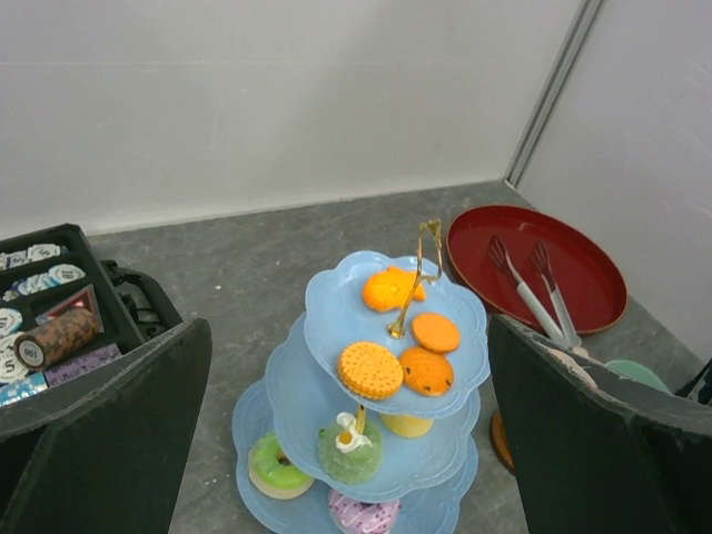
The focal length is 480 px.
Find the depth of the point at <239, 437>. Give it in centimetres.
49.3

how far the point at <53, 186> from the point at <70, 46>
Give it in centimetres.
19.4

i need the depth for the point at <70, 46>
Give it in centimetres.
55.7

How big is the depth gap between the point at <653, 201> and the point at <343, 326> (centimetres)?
40.7

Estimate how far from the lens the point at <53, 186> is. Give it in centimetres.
65.3

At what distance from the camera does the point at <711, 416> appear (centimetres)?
7.5

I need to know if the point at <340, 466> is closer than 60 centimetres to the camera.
Yes.

